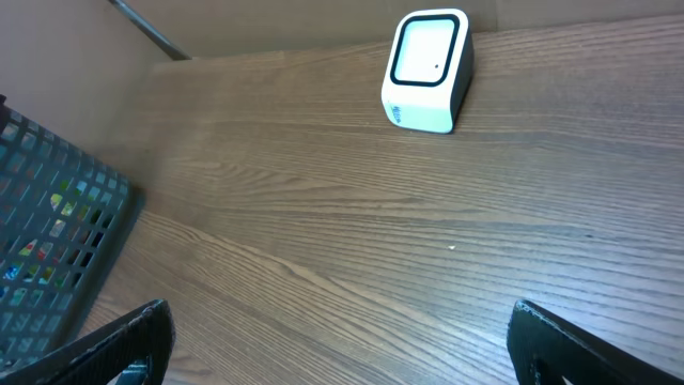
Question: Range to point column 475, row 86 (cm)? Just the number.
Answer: 44.4

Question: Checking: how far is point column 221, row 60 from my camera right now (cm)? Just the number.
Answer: 77.8

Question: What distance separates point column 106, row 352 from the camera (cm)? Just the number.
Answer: 6.9

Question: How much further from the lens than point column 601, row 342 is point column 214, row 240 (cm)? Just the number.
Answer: 47.8

